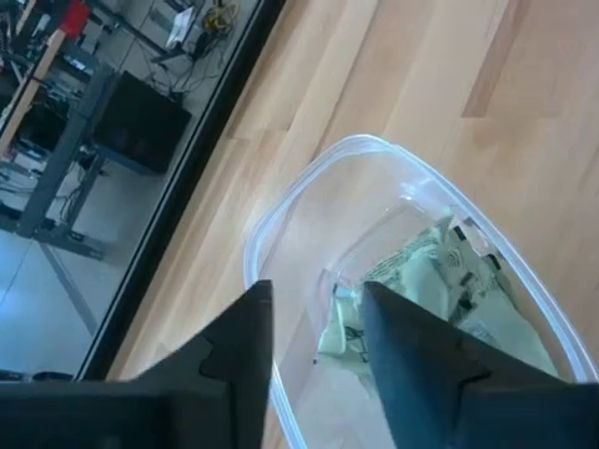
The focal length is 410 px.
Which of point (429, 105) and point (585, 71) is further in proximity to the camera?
point (429, 105)

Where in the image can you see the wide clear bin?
[363, 200]

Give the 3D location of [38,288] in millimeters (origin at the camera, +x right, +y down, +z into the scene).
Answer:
(-2266, 556, 3371)

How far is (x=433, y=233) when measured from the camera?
0.457 feet

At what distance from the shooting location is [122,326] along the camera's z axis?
1.129 feet

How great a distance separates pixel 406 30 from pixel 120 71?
7.962 feet

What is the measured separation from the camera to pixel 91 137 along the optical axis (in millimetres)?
2196

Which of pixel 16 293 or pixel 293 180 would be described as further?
pixel 16 293

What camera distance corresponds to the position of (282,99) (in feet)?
1.03

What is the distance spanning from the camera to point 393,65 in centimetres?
24.5

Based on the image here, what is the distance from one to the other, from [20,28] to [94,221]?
1.44 m

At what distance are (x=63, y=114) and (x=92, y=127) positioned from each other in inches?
19.94

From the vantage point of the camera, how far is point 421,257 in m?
0.14

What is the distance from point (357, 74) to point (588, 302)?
0.19m

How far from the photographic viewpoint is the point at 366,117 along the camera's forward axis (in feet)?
0.80

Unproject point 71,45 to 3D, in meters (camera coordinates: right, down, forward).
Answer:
(-1.427, -1.121, 2.456)

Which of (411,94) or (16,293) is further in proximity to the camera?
(16,293)

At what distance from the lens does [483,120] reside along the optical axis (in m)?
0.19
